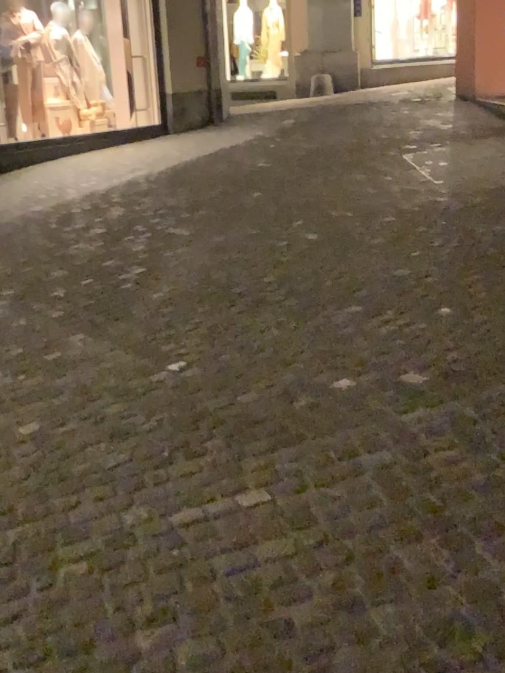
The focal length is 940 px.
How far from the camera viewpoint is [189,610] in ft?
7.81

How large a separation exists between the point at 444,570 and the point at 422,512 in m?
0.29

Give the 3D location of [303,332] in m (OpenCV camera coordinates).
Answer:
(0.23, -0.02, 4.20)

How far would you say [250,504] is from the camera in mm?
2858

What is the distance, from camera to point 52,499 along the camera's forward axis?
3062 millimetres

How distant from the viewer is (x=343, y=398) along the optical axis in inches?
138

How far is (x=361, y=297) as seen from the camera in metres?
4.52

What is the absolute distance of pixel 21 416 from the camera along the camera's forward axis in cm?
379

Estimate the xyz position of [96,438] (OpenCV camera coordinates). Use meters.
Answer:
(-0.58, 0.38, 3.49)

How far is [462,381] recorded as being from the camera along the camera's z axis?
137 inches

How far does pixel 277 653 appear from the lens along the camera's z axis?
2176mm

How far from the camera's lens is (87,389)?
3.98 m

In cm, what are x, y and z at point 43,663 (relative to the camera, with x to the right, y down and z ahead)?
(-49, 76, 225)
